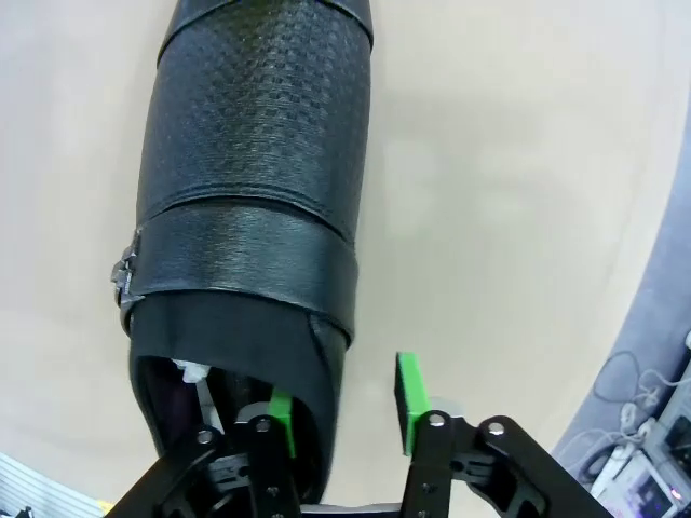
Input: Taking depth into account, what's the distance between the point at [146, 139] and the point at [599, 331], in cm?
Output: About 24.7cm, straight-line.
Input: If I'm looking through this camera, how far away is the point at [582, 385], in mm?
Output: The point at [582, 385] sits about 213mm away.
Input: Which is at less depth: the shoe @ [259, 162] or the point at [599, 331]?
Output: The shoe @ [259, 162] is the nearer one.
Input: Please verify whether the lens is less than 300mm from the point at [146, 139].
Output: Yes
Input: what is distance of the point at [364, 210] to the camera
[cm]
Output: It's 17.4cm away.
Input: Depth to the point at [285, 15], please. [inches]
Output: It's about 3.9in away.
